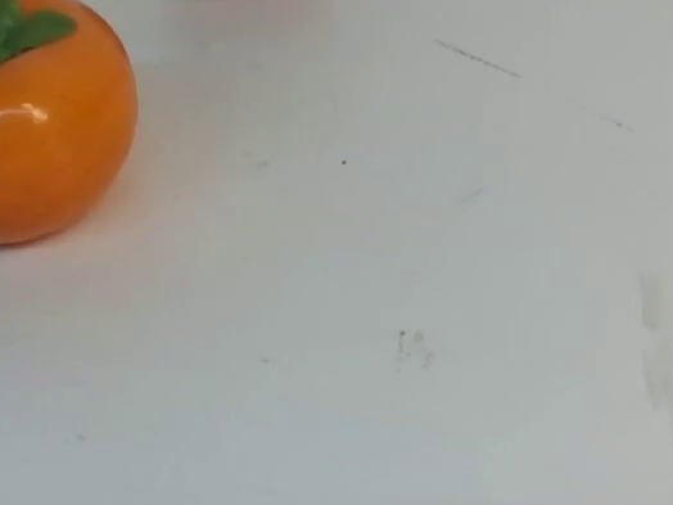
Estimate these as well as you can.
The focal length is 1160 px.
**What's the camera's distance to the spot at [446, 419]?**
~29.4 centimetres.

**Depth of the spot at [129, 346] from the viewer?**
~32.4 centimetres.

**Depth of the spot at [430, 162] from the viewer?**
~38.1 centimetres.

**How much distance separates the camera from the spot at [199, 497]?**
~28.0 centimetres.

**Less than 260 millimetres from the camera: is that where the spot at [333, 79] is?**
Nope.

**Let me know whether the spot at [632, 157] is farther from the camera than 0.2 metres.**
Yep.

